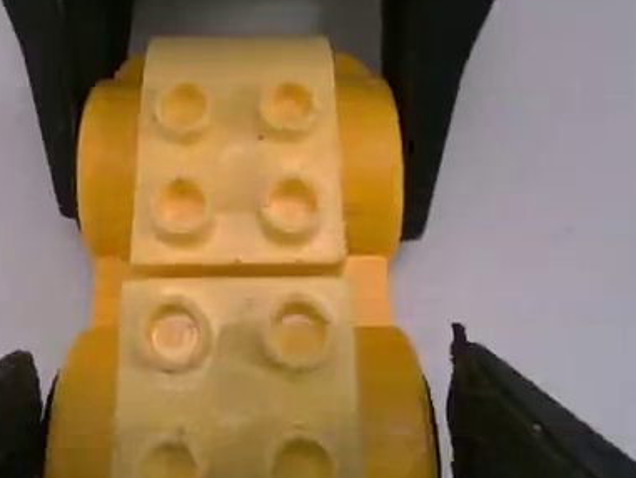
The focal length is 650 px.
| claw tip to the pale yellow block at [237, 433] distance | 0.4 in |
